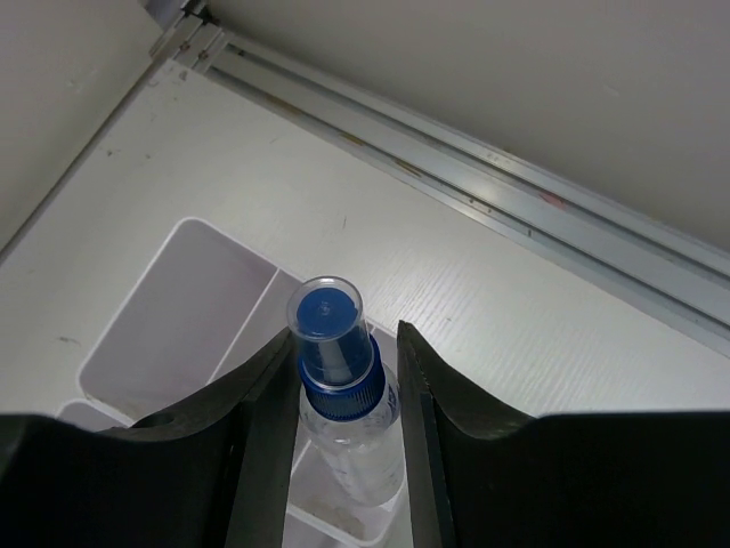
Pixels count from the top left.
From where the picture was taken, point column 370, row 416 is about 13.3 cm away.
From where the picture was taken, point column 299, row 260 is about 34.5 cm away.
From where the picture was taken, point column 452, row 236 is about 32.3 cm away.
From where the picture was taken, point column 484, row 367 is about 29.2 cm away.
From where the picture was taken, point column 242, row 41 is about 45.2 cm away.
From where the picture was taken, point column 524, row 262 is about 30.6 cm away.
